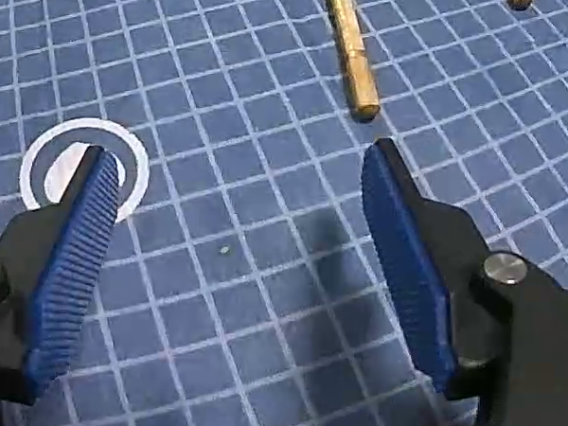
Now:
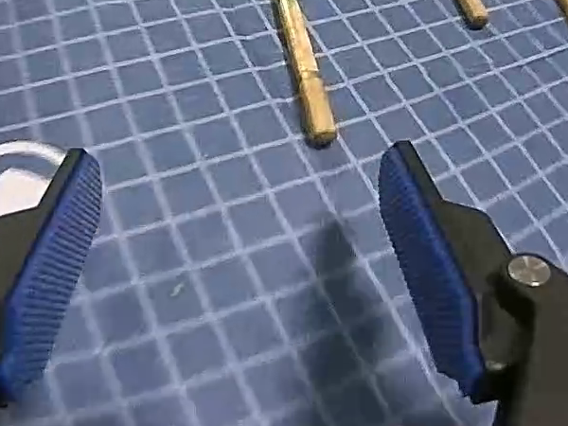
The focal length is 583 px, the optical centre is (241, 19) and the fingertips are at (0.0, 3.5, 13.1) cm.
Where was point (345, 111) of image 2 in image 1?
[389, 87]
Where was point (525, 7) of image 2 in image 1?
out of view
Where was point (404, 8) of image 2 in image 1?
out of view
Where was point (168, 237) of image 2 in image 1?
[220, 201]
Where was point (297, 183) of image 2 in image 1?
[342, 153]
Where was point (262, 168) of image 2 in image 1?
[309, 139]
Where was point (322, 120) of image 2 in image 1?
[366, 96]
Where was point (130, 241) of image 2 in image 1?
[183, 207]
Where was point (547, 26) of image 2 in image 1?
out of view
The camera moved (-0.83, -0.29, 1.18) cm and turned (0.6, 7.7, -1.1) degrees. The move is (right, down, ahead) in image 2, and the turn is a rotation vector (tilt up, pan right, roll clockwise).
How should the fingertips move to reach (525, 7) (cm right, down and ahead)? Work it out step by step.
In image 1: out of view, so can't triangulate
Estimated depth ≈ 20.4 cm
Right of the camera ≈ 10.9 cm
Down from the camera ≈ -0.5 cm
Offset = (right, down, depth) - fingertips = (10.9, -0.5, 20.4) - (0.0, 3.5, 13.1) = (10.9, -4.0, 7.3) cm
Between the fingers? no
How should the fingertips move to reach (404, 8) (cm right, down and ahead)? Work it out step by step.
In image 1: out of view, so can't triangulate
Estimated depth ≈ 19.5 cm
Right of the camera ≈ 5.6 cm
Down from the camera ≈ -0.4 cm
Offset = (right, down, depth) - fingertips = (5.6, -0.4, 19.5) - (0.0, 3.5, 13.1) = (5.6, -3.9, 6.4) cm
Between the fingers? no
